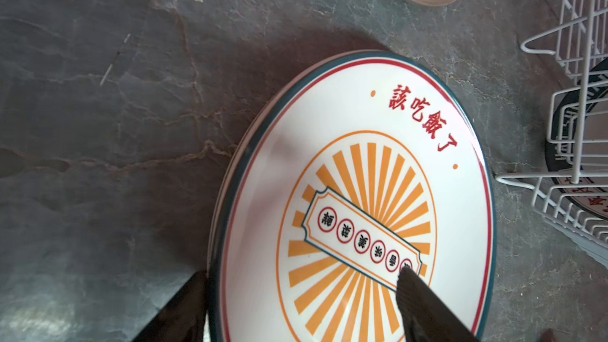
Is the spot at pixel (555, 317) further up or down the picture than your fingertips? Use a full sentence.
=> The spot at pixel (555, 317) is further down in the picture.
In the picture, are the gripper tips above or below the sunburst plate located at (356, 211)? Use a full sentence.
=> In the picture, the gripper tips are below the sunburst plate located at (356, 211).
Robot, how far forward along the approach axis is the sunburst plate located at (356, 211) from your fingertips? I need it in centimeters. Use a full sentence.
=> Only counting the approach direction, the sunburst plate located at (356, 211) is forward of the fingertip plane by 5.6 cm.
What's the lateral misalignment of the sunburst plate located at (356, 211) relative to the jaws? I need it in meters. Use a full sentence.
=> Relative to the jaws, the side-to-side position of the sunburst plate located at (356, 211) is 0.032 m to the right.
